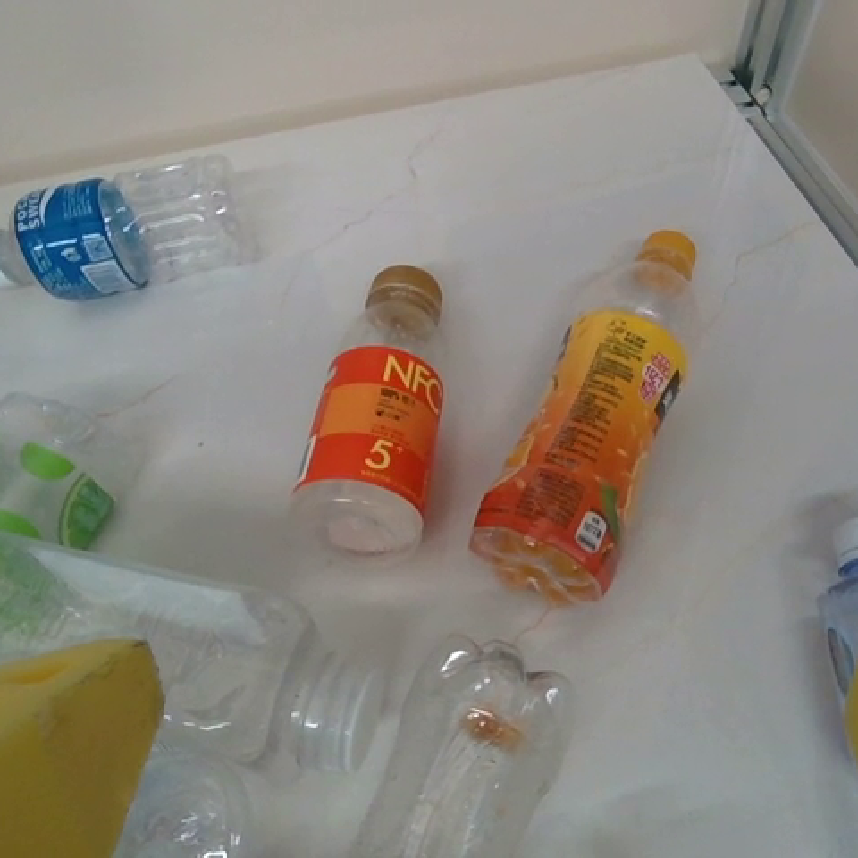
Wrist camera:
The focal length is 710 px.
If this photo were rotated 90 degrees clockwise, would the orange-label bottle at pixel (381,401) be below or above the orange juice bottle at pixel (553,517)?
above
Holding the orange-label bottle at pixel (381,401) still, which way must the gripper be shifted, right or left as the camera sees it, to end up at the orange-label bottle at pixel (381,401)?
left
